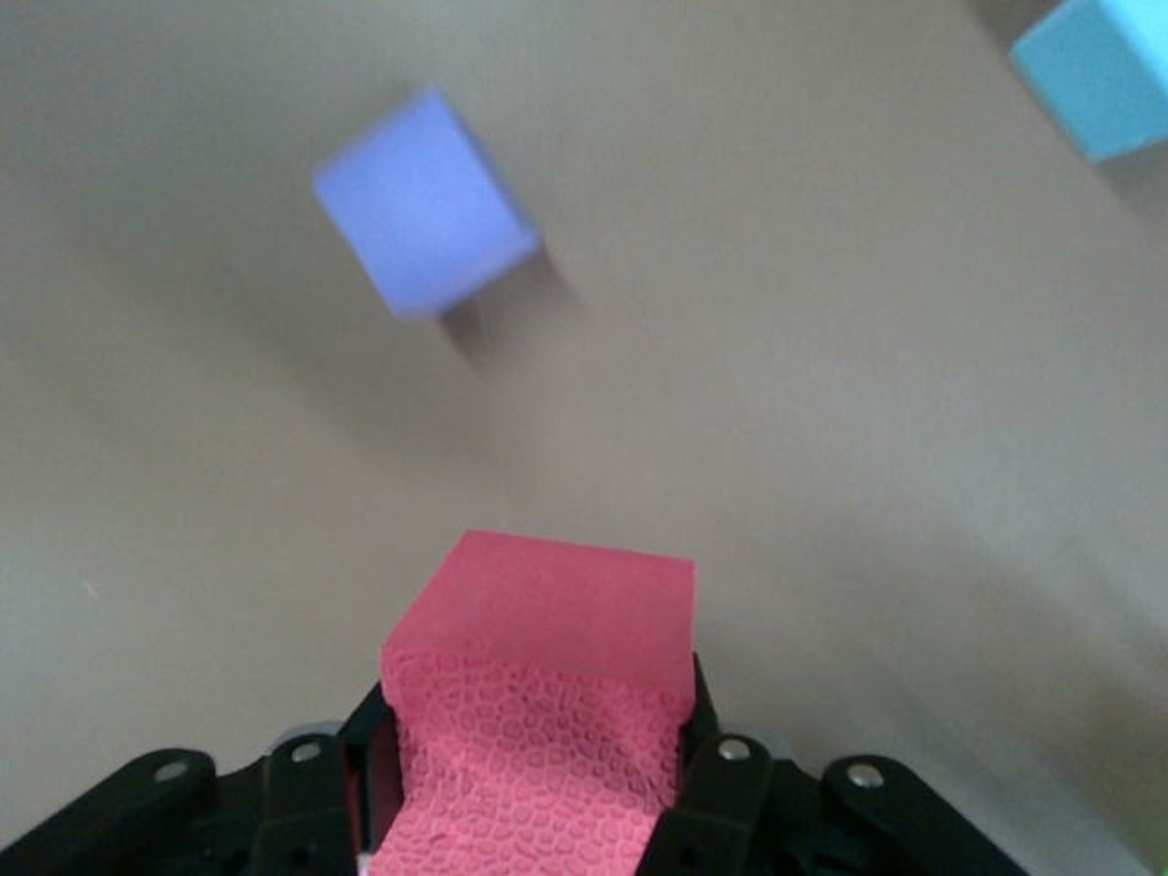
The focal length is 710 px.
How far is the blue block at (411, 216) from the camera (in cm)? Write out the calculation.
Physical span ~ 6.2 cm
Opposite edges: (357, 253), (490, 164)
Apparent span = sqrt((490 - 357)**2 + (253 - 164)**2) = 160 px
Distance = focal length * physical span / apparent span = 710 * 6.2 / 160 = 27.5 cm
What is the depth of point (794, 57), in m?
0.304
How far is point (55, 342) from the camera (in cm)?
35.4
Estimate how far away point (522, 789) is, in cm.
13.1
